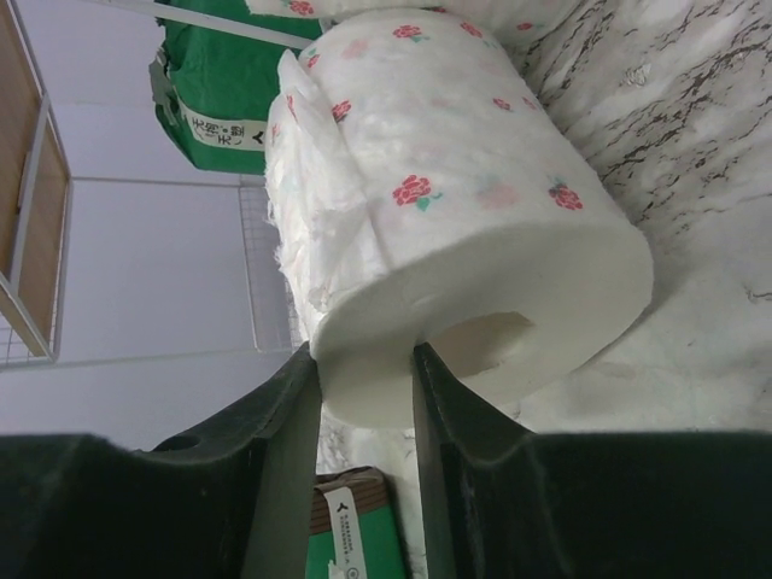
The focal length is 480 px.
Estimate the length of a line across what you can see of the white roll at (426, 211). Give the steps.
Real span ≈ 9.4 cm
Opposite edges: (280, 259), (583, 160)
Span in pixels = √((583 - 280)² + (259 - 160)²) = 319 px
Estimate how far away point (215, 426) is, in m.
0.084
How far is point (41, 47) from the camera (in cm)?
64.3
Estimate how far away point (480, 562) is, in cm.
5.7
